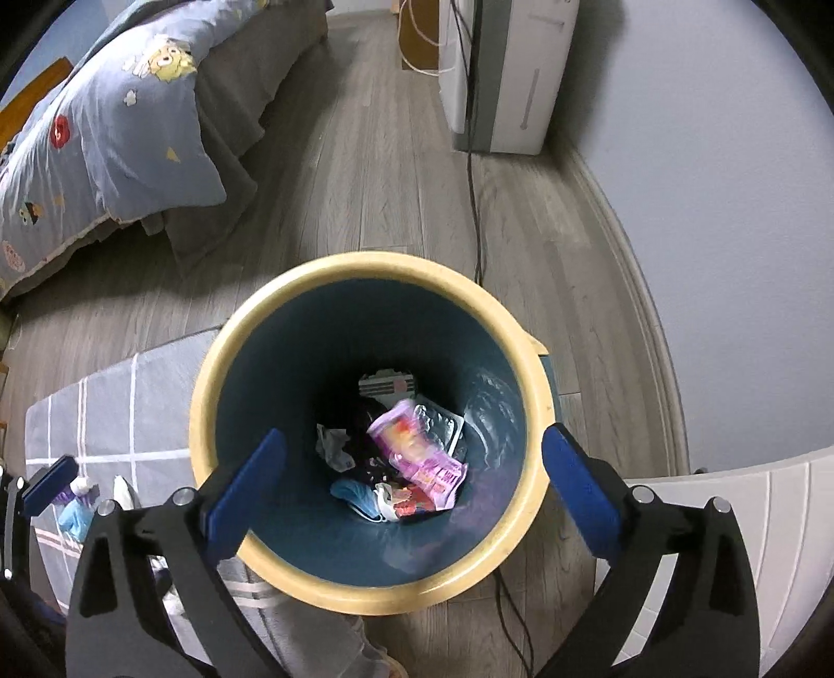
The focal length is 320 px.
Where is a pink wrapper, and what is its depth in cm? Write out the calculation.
Pixel: (417, 454)
Opposite edges: (401, 474), (437, 445)
Span in pixels = √((437 − 401)² + (474 − 445)²) = 46 px
Real span ≈ 5.0 cm
Depth = focal length × real span ÷ span in pixels = 320 × 5.0 ÷ 46 = 34.8 cm
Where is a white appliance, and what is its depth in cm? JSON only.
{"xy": [511, 79], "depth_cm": 48.6}
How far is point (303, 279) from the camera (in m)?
0.237
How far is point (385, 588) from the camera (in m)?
0.161
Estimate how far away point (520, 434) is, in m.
0.209
